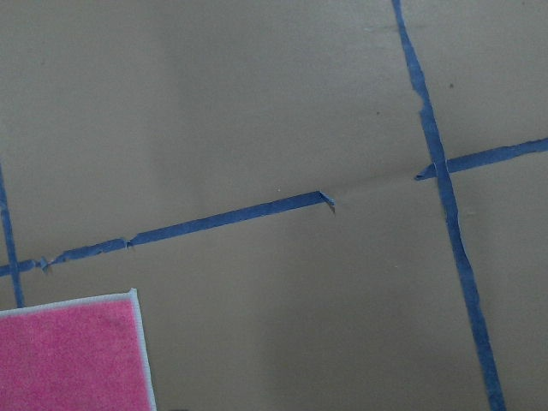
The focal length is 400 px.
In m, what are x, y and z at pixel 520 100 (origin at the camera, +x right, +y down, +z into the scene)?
(0.176, -0.074, 0.283)

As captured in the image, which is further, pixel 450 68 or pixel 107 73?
pixel 107 73

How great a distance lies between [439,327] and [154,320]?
235mm

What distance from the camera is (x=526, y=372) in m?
0.278

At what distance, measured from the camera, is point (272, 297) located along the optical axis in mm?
324

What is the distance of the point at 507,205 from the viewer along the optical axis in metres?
0.284

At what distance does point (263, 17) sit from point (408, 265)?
0.233m

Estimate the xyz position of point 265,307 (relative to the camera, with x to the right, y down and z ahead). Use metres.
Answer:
(-0.008, 0.085, 0.325)

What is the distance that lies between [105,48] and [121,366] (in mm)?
292

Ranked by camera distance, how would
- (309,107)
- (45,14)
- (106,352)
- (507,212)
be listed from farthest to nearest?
(45,14) → (106,352) → (309,107) → (507,212)

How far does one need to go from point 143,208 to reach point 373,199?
0.201m

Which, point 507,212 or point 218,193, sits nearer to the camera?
point 507,212

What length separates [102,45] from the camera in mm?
370

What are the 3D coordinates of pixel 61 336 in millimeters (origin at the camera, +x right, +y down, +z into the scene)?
(-200, 124, 369)

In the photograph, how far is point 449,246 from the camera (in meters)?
0.292

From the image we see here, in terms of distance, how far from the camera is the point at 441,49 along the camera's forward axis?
0.974 feet

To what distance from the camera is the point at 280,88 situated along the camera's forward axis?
32.7 cm

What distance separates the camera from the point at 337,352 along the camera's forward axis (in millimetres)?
310

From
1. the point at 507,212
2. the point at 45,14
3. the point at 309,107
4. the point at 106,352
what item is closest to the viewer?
the point at 507,212

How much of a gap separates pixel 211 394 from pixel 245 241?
133 mm

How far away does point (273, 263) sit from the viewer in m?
0.325

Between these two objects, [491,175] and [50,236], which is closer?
[491,175]

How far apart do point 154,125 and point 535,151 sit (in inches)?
11.96
